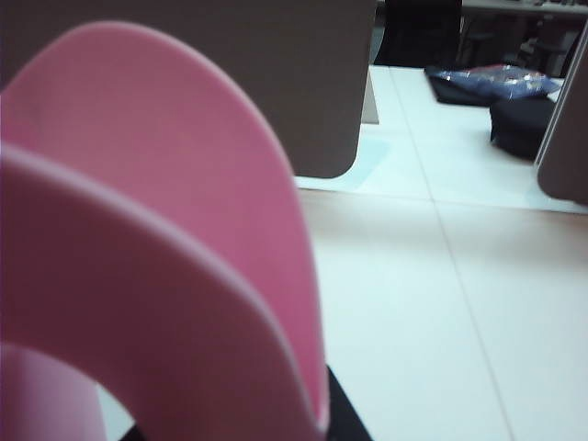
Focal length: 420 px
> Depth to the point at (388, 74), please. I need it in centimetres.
104.9 centimetres
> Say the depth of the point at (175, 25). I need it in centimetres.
40.8 centimetres
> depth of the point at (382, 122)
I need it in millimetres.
740 millimetres
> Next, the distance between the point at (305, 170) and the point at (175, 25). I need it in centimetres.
20.0 centimetres
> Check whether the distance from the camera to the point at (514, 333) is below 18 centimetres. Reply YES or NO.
NO
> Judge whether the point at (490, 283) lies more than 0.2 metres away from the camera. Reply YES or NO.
YES
